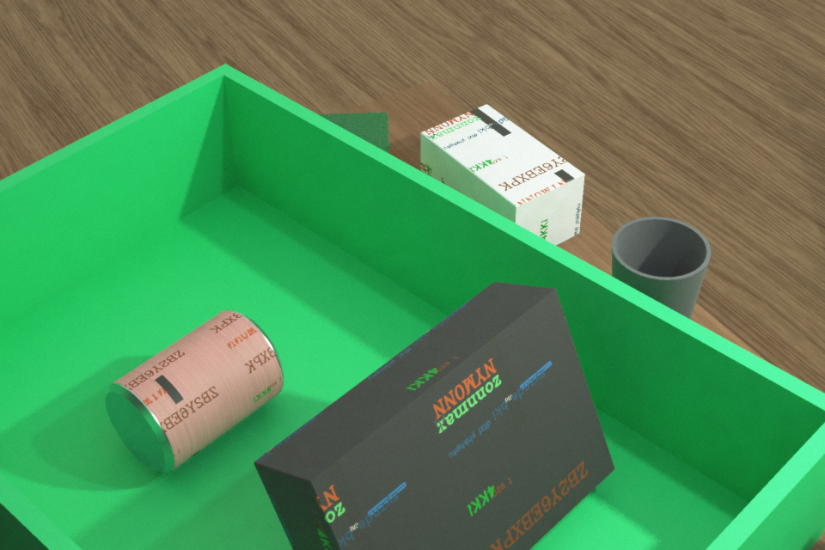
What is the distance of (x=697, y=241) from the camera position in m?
0.947

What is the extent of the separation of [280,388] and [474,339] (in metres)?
0.198

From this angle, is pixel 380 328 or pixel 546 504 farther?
pixel 380 328

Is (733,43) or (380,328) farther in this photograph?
(733,43)

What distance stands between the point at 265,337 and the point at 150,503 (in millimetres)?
140

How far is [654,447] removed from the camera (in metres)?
0.927

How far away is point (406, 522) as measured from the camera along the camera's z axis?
2.491 ft

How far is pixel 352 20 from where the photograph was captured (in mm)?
3107

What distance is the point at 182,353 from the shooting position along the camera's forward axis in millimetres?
900

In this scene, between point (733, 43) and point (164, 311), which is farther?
point (733, 43)

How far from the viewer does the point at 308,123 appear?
103.8 cm

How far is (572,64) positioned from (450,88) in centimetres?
29.7

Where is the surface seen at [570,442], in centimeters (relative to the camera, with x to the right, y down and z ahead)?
(10.4, 11.0, 84.9)

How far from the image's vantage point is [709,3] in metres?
3.143

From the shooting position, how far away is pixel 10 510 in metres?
0.743

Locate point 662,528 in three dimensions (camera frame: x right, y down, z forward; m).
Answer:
(0.169, 0.172, 0.873)

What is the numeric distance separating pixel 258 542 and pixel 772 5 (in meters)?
2.605

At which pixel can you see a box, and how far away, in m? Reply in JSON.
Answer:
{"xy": [449, 439], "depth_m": 0.777}
